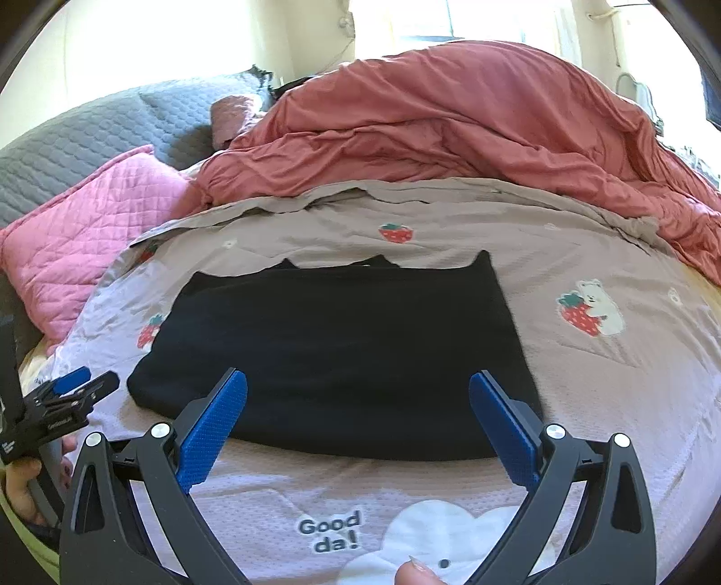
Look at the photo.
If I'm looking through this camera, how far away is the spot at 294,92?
549mm

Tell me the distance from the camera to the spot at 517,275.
311mm

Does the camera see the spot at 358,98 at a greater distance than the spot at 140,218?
nope

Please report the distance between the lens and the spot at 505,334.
234mm

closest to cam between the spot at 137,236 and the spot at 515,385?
the spot at 515,385

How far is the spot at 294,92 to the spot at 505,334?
705mm

